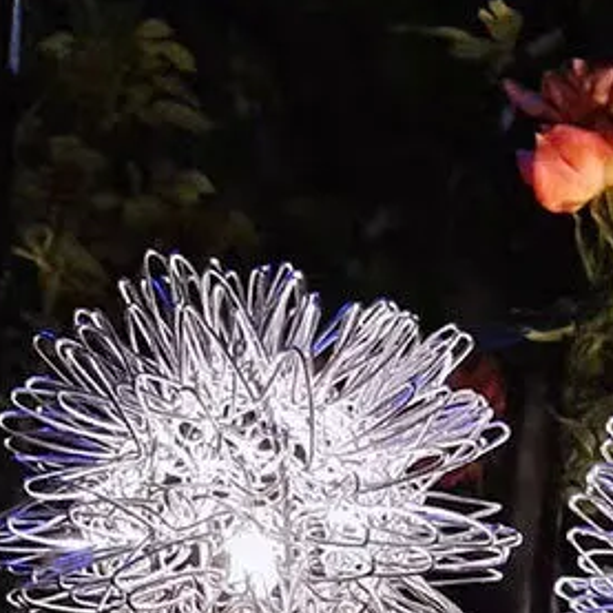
What's the distance to the wire dandelion sphere @ (251, 490) from the camera position? Tell me briefly.
The depth is 76.4 cm.
